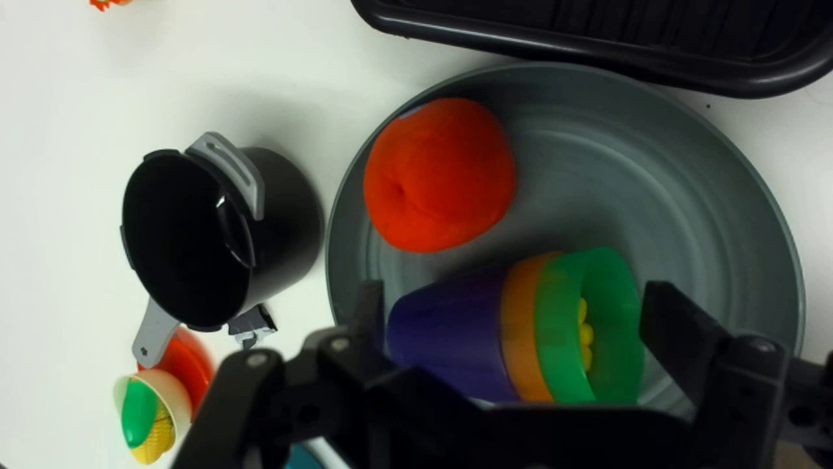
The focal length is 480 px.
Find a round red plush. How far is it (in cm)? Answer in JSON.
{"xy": [439, 176], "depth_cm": 21.5}
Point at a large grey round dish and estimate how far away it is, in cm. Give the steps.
Position in the image: (651, 170)
Edges: (339, 185), (784, 216)
Size in pixels = √((784 - 339)² + (216 - 185)²) = 446 px
Physical size ≈ 22.0 cm
Depth = focal length × physical size / size in pixels = 480 × 22.0 / 446 = 23.7 cm
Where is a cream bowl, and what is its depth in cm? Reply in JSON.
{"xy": [172, 391], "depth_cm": 43.3}
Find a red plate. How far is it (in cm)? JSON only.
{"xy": [189, 359], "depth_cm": 44.6}
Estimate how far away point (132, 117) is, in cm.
41.7
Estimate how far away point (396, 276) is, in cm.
32.2
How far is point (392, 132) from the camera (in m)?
0.236
